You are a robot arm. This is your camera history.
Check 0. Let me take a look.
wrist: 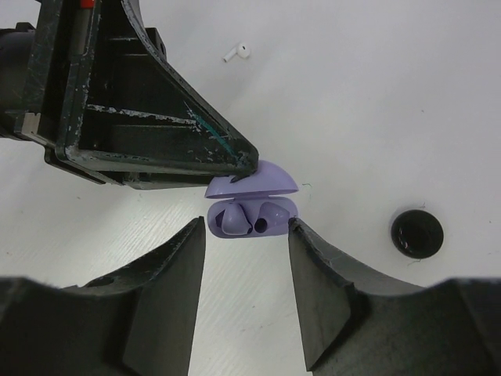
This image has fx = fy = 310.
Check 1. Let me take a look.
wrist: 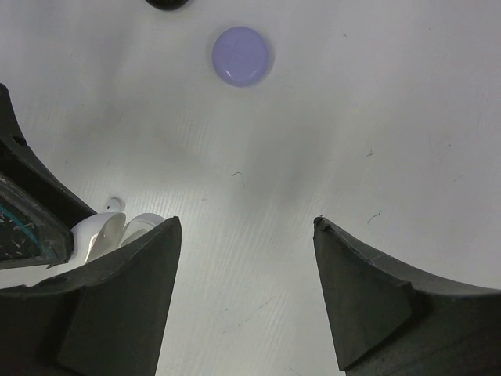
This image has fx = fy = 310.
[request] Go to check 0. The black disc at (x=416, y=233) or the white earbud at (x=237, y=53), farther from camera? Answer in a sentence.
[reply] The farther one is the white earbud.
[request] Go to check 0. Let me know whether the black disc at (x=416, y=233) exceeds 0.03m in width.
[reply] Yes
